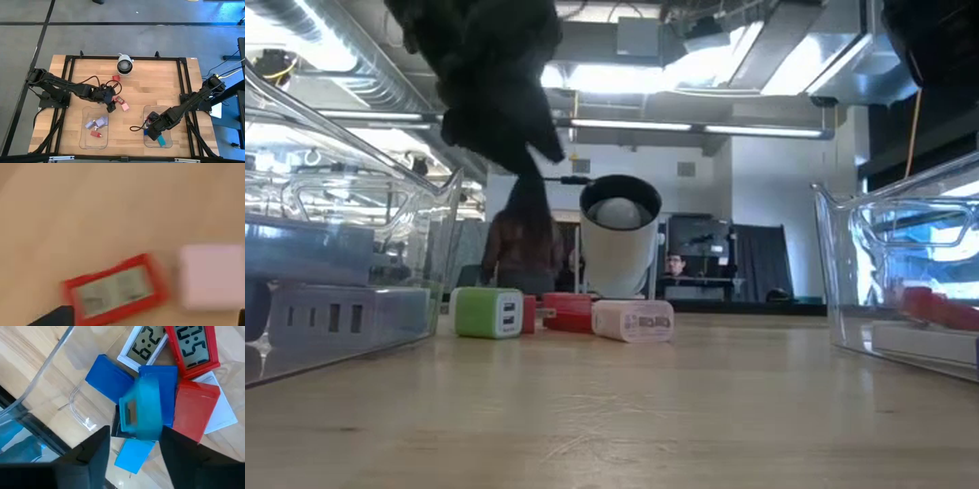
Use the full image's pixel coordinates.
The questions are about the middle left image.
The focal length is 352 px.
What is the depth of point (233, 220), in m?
0.267
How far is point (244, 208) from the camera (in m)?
0.272
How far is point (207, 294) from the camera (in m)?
0.220
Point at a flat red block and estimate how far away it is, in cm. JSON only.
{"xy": [116, 291], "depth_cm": 22.9}
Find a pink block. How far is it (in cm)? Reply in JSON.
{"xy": [216, 275], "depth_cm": 22.4}
